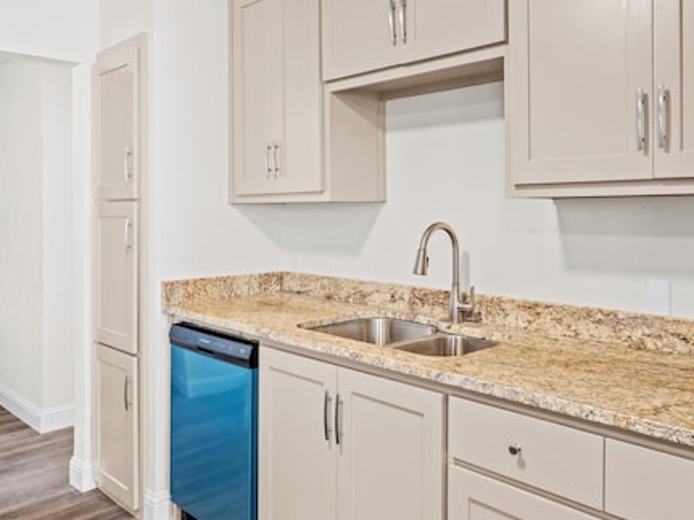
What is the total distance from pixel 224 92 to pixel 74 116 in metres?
0.78

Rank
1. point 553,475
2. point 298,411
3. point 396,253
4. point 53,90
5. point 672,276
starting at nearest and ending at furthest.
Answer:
point 553,475 < point 672,276 < point 298,411 < point 396,253 < point 53,90

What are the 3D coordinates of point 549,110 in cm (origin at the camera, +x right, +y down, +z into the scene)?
(56, -41, 174)

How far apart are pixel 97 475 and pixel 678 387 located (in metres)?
2.79

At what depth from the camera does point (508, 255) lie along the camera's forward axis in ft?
7.46

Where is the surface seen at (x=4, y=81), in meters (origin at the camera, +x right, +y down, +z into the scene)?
(-2.35, -1.23, 4.71)

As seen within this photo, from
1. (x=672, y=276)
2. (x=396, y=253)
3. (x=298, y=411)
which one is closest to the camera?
(x=672, y=276)

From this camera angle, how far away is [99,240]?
3.19 meters

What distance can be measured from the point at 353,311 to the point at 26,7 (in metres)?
1.99

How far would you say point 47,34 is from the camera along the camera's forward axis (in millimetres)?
3074

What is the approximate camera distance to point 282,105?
2740 mm

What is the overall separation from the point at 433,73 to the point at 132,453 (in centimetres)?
207

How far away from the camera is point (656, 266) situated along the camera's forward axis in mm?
1864

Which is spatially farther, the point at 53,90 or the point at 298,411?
the point at 53,90

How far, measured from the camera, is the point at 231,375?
8.02 ft

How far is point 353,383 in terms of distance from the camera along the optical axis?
1933mm

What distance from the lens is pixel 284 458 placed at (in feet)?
7.32

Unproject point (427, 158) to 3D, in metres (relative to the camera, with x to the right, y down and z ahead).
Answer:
(0.32, -0.40, 2.55)

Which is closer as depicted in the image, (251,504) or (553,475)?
(553,475)

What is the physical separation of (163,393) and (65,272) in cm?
182

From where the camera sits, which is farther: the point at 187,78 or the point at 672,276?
the point at 187,78

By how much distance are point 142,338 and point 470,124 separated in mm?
1666

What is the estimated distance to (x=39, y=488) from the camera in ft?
11.0
